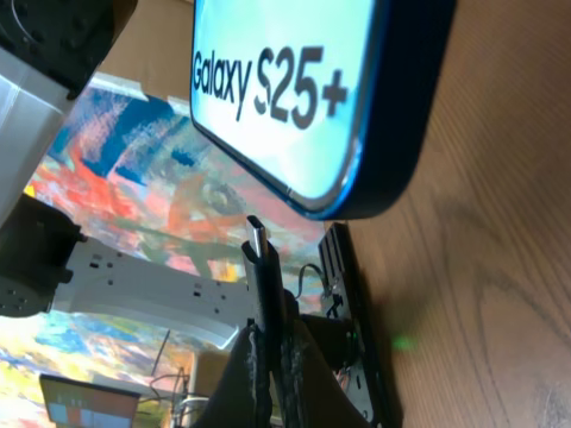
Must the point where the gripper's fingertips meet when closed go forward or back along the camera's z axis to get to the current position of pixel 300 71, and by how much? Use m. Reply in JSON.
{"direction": "back", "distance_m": 0.048}

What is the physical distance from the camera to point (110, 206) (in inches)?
41.82

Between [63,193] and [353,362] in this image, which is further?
[63,193]

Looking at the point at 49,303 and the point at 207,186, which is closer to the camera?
the point at 49,303

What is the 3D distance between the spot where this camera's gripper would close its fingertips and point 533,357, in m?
0.28

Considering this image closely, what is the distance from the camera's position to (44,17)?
18.8cm

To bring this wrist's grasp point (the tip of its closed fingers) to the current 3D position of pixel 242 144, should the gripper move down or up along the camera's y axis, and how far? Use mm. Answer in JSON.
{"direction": "up", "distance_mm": 46}

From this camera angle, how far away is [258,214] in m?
1.10

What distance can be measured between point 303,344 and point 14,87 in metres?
0.23

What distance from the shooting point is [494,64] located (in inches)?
15.90

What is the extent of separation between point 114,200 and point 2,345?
1.09 m

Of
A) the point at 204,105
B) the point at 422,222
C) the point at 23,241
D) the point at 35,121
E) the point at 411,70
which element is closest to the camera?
the point at 411,70

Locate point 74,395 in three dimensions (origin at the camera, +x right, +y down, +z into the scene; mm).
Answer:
(-756, 651, 1331)

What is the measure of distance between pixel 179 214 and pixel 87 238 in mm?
729

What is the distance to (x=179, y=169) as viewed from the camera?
3.256 feet

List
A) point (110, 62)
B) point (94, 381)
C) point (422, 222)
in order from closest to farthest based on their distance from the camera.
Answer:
point (422, 222) < point (110, 62) < point (94, 381)

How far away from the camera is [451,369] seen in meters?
0.37

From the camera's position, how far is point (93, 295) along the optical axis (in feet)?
1.14

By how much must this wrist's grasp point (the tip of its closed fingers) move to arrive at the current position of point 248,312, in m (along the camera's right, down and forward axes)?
(-0.035, 0.072, 0.321)

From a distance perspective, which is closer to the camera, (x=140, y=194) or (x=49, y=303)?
(x=49, y=303)

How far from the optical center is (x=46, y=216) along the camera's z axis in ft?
1.14

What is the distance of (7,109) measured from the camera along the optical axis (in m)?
0.21

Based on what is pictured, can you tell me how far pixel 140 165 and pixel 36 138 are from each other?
2.564 feet

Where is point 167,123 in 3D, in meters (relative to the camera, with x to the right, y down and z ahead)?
(-0.283, -0.217, 0.905)

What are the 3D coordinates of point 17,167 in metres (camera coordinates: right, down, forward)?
(-0.179, -0.031, 0.245)

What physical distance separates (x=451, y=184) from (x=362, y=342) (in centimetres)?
21.1

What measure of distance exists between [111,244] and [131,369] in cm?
84.4
